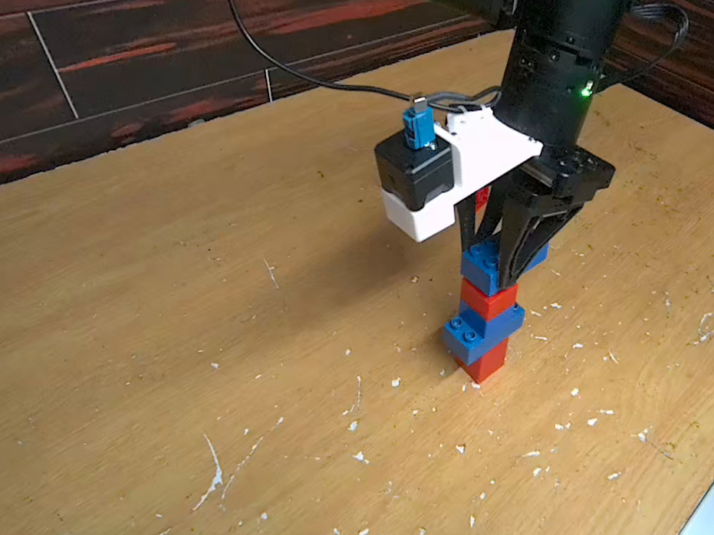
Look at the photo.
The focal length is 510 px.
Work out how much farther point (x=317, y=50) lies from the camera than point (x=678, y=364) does. -> around 14.3 in
i need the depth for point (x=166, y=442) -> around 16.5 in
Looking at this photo, would you say point (x=439, y=27) is nearer to the camera than point (x=388, y=167)? Answer yes or no. -> no
How far off is point (x=248, y=409) from whoever took this picture? -> around 17.0 in
Checking: how far is point (x=166, y=442) from point (x=388, y=167)? -> around 10.8 in
